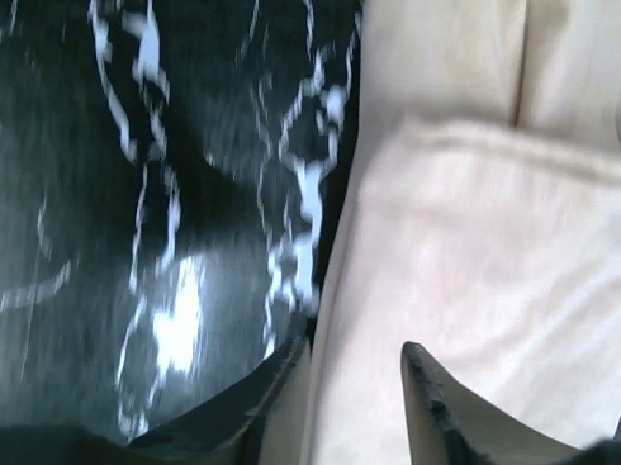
Q: Identify whether the tan cloth at 510,250 is left or right of the gripper in the image.
A: My answer: right.
Q: What forward advance puts the fingertips level with the tan cloth at 510,250?
A: 86 mm more.
